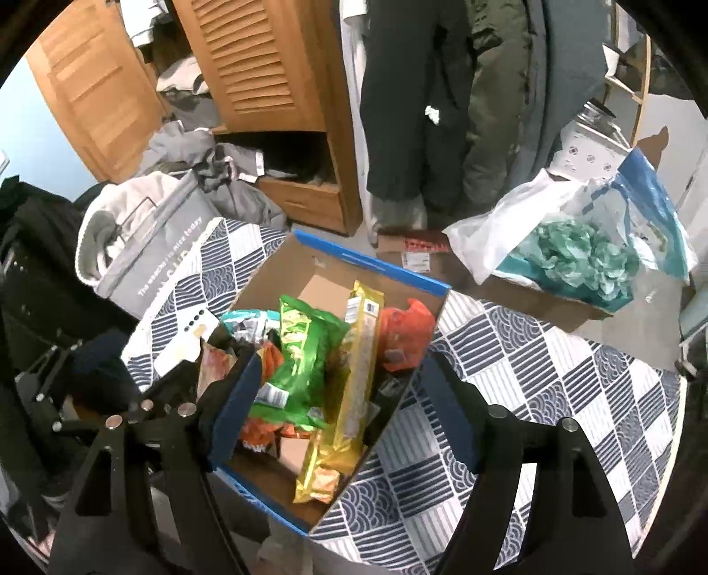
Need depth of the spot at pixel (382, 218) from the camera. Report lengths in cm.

75.7 centimeters

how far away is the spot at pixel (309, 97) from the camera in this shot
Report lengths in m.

0.527 meters

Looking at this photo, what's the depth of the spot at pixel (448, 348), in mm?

347 millimeters

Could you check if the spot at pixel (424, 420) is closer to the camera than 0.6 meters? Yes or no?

yes

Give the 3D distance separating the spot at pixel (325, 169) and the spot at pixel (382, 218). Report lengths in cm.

42.9 centimeters

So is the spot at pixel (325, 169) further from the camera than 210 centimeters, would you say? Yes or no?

no

